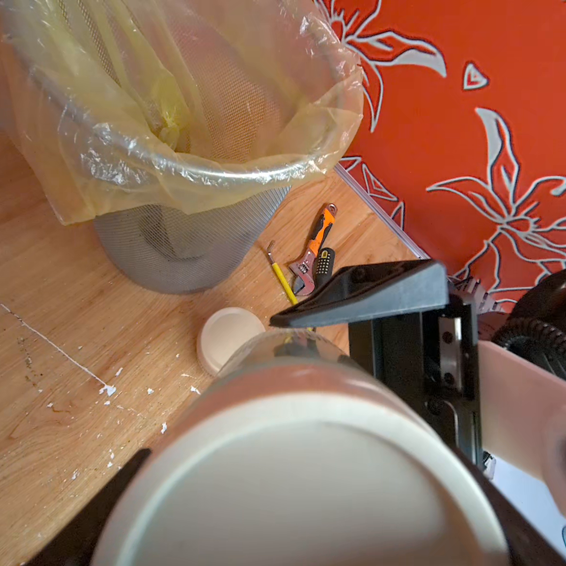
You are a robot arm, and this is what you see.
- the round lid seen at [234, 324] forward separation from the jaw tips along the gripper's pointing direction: 267 mm
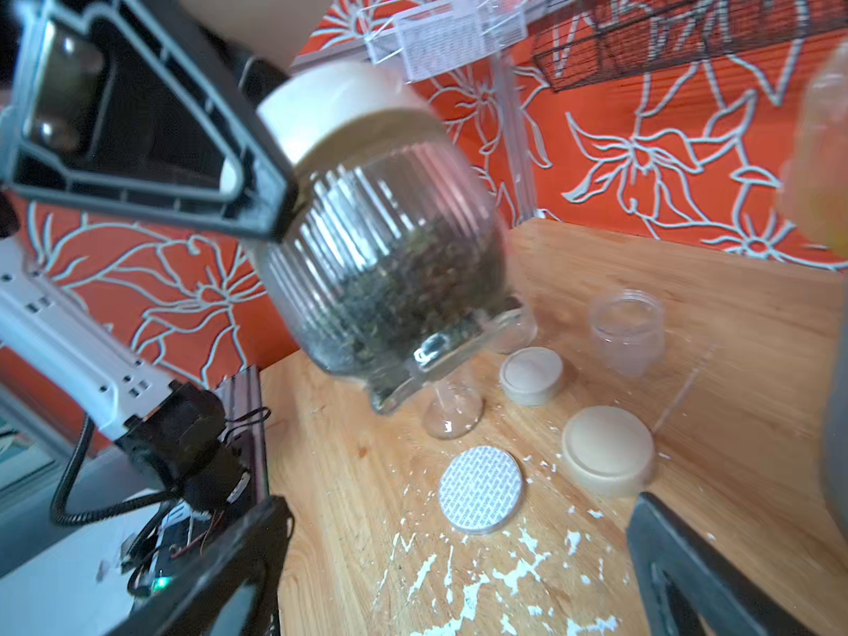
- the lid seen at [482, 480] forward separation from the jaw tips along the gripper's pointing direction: 185 mm
